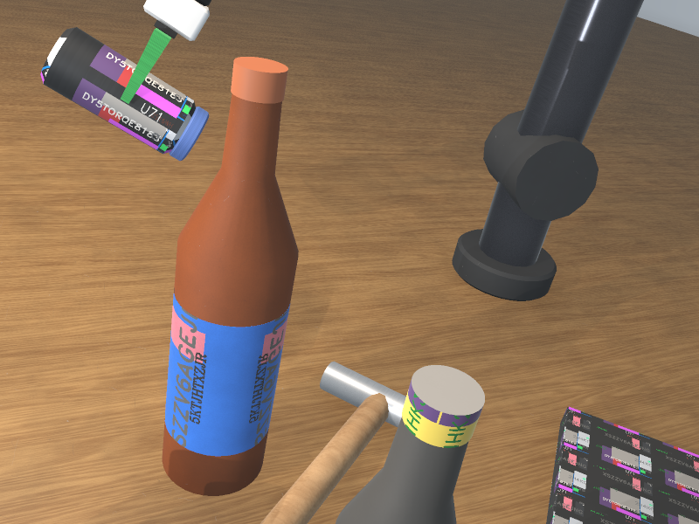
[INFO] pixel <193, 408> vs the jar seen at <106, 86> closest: pixel <193, 408>
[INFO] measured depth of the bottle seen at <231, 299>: 406 millimeters
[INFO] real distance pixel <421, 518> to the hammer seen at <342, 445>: 242 millimeters
